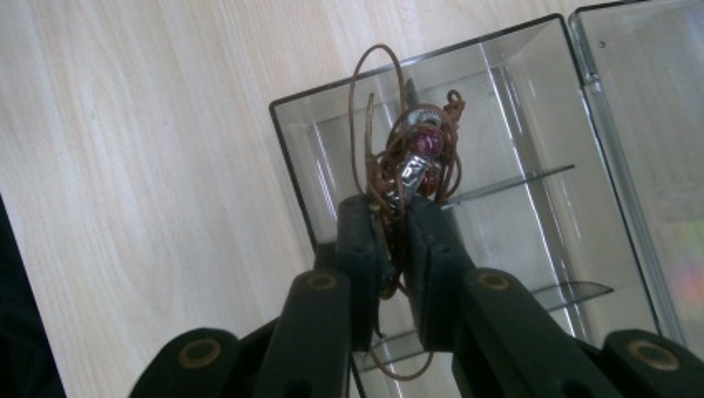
**Camera-wise, the spot at pixel (x=593, y=274) or the spot at pixel (x=377, y=184), which is closer? Reply in plain English.**
The spot at pixel (x=377, y=184), I think.

**Camera-wise, the spot at pixel (x=186, y=352) or the spot at pixel (x=288, y=120), which is closer? Reply in plain English.**
The spot at pixel (x=186, y=352), I think.

**Camera-wise, the spot at pixel (x=98, y=299) or the spot at pixel (x=384, y=198), which is closer? Reply in plain English.**
The spot at pixel (x=384, y=198), I think.

**Between the spot at pixel (x=186, y=352) and the spot at pixel (x=352, y=35), what's the distance in centimeters? Reply in plain English.**
17.5 centimeters or so.

**Tell me how far into the scene the spot at pixel (x=352, y=35) sits, measured from the camera. In centimeters, please. Reply in plain English.**
Depth: 18.9 centimeters.

